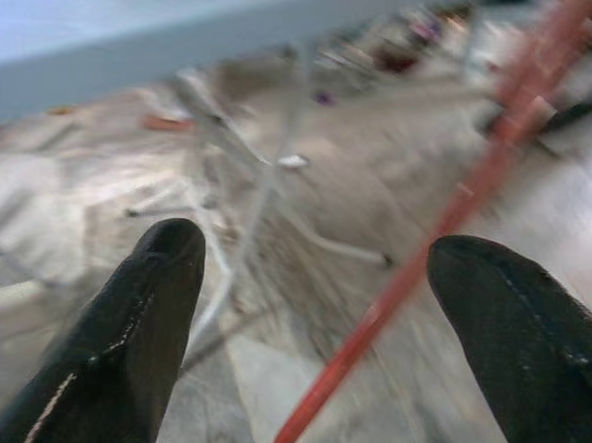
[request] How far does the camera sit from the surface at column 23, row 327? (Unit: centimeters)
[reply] Around 93.2 centimeters.
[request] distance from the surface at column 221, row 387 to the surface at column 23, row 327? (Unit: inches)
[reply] Somewhere around 20.5 inches.
